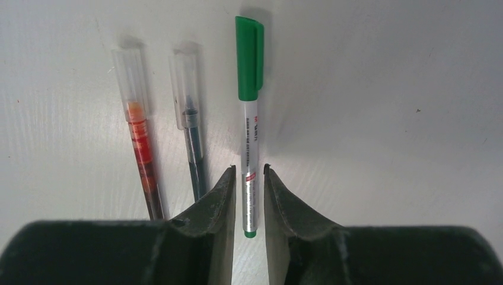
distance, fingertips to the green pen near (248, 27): 77 mm
